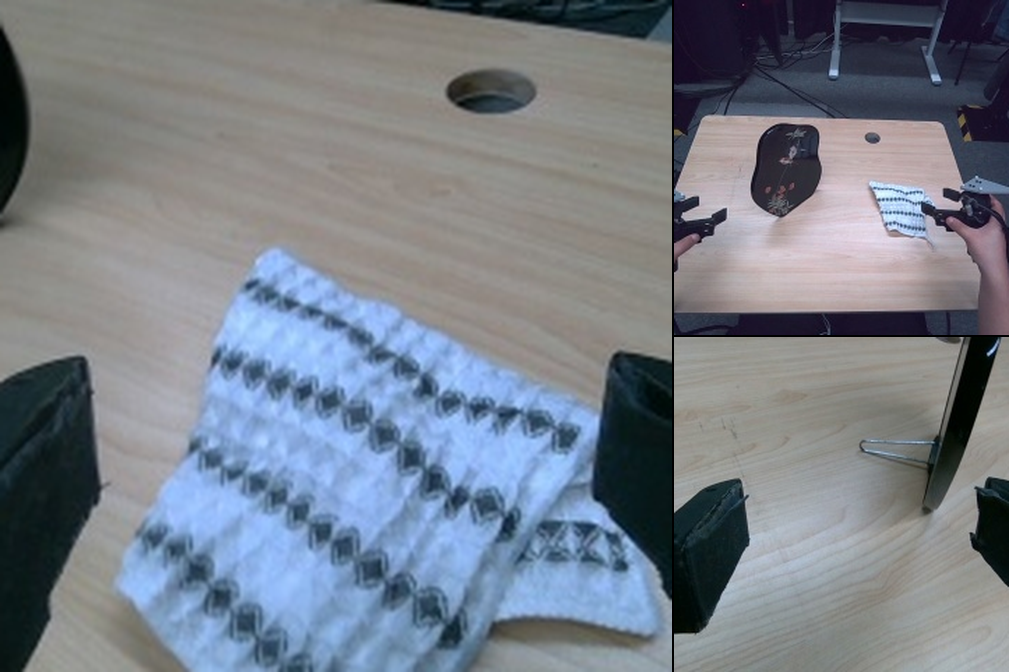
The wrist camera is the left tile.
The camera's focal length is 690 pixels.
The cloth at 376,472 has a depth from the camera of 21.3 centimeters.
The distance between the lens and pixel 342,493 is 21.4 centimeters.
The z-distance from the camera to pixel 531,43 is 43.5 centimeters.
In terms of distance to the camera, between pixel 503,569 and pixel 83,414 the larger belongs to pixel 503,569.
As far as I can tell, pixel 248,658 is 19.3 centimeters from the camera.
Pixel 159,658 sits 20.3 centimeters from the camera.
